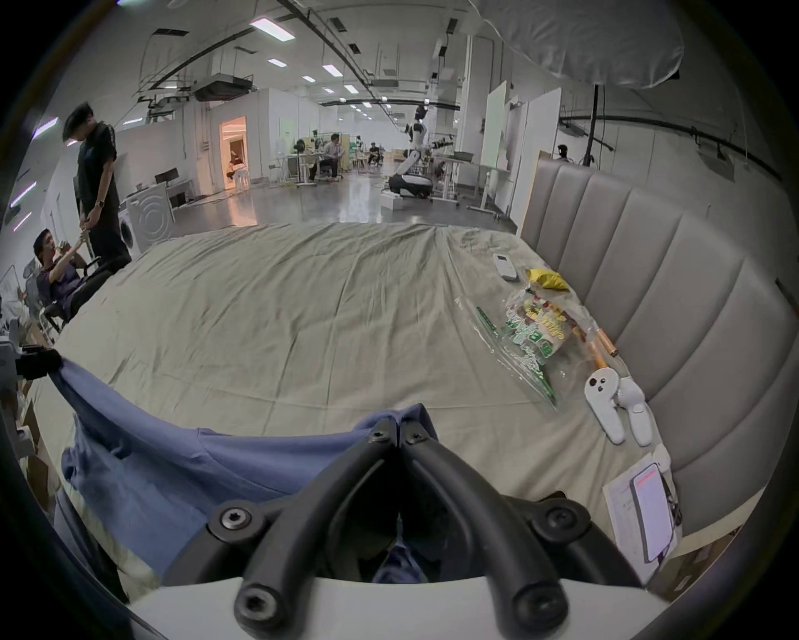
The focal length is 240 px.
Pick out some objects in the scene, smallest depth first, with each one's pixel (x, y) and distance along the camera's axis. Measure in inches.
clear plastic snack bag: [543, 343]; 13.4 in
yellow snack packet: [547, 278]; 21.3 in
white remote control: [504, 267]; 24.0 in
whiteboard: [287, 137]; 193.4 in

